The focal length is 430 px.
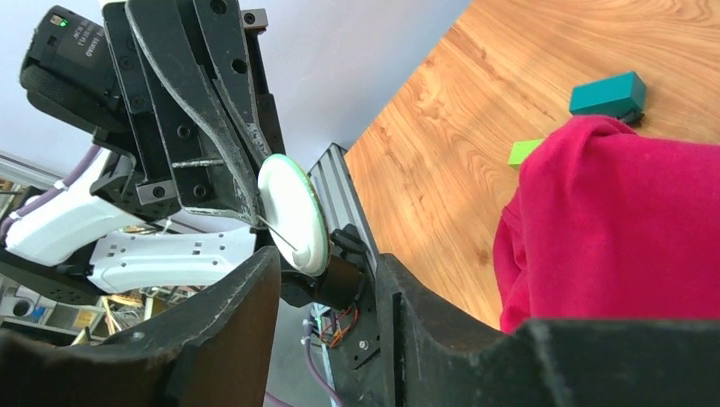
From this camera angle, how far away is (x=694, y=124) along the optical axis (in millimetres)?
325

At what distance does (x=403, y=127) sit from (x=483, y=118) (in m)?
0.146

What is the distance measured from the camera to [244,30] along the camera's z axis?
22.1 centimetres

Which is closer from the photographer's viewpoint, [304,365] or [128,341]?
[128,341]

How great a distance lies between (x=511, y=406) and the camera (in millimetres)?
35

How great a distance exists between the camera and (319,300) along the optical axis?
50.6 cm

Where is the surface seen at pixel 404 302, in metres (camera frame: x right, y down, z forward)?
(0.010, 0.022, 0.094)

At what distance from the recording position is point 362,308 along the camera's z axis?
0.522m

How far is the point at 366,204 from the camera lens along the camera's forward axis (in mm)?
620

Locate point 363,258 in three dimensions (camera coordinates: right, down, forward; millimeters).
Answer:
(4, 72, 560)

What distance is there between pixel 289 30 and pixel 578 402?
2.228 feet

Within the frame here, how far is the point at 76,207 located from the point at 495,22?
52.1cm

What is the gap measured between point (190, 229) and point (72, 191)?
0.420m

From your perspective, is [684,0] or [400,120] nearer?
[684,0]

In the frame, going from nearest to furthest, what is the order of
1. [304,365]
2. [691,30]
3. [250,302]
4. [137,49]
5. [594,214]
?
[250,302]
[137,49]
[594,214]
[691,30]
[304,365]

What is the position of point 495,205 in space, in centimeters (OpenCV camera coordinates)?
(13.7, 0.2, 43.9)

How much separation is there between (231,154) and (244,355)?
8.8cm

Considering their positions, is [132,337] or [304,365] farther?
[304,365]

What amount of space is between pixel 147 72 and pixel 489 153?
1.204 feet

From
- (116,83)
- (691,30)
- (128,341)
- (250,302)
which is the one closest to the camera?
(128,341)

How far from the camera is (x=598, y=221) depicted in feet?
0.721

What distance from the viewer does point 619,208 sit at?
8.52 inches

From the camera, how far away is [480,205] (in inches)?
17.89
